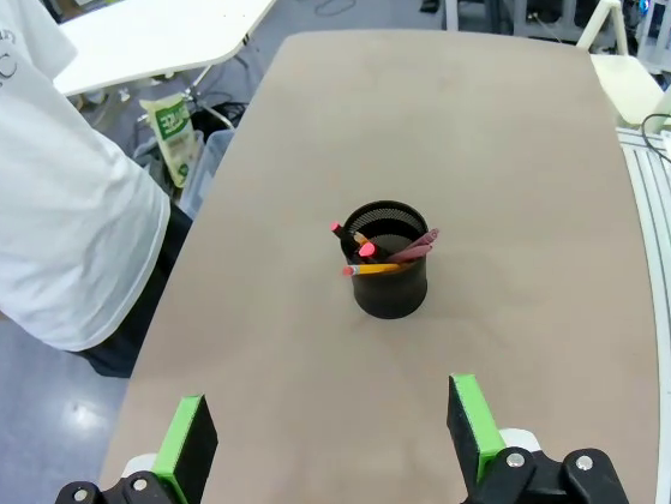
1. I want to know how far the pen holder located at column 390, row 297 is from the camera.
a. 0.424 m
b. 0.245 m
a
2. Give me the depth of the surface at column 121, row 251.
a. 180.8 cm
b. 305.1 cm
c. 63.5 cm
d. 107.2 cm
c
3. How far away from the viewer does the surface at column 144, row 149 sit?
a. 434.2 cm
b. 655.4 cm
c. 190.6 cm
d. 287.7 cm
c
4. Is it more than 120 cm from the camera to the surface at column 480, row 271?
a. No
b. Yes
a
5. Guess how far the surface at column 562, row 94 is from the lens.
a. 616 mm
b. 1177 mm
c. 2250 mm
a
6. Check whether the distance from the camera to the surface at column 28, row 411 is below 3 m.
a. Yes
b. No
a
